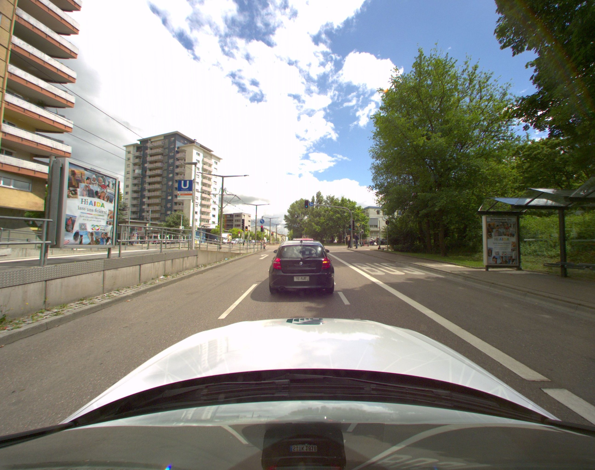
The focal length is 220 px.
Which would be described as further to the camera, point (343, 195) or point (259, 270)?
point (343, 195)

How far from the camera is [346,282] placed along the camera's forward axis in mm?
7370

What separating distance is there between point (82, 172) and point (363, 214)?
190ft

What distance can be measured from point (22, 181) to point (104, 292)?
2762cm

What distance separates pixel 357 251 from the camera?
72.4 ft

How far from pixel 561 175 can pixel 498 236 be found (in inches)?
1055

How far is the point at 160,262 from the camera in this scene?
25.2 ft

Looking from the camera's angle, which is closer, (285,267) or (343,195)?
(285,267)

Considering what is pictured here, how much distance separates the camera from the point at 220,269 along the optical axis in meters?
10.6

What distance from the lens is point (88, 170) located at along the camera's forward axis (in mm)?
5143

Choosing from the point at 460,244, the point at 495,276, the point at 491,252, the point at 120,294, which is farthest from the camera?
the point at 460,244

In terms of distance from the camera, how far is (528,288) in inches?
224

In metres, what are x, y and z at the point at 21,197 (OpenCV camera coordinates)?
(-26.59, -3.43, 21.11)

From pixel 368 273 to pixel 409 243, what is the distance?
12.5 m

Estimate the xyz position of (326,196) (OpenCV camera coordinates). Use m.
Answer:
(8.17, -11.79, 72.03)

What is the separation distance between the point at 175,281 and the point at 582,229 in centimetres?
1881

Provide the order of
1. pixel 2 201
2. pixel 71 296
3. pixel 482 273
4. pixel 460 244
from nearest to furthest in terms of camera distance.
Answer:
pixel 71 296 < pixel 482 273 < pixel 460 244 < pixel 2 201

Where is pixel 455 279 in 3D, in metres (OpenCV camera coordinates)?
(5.40, 1.58, 7.84)

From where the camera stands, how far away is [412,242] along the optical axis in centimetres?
1985

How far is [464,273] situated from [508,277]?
115 centimetres

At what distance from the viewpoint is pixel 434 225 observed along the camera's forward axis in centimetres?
1879

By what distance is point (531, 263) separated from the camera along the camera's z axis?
11.2m

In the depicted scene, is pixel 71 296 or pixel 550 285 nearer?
pixel 71 296
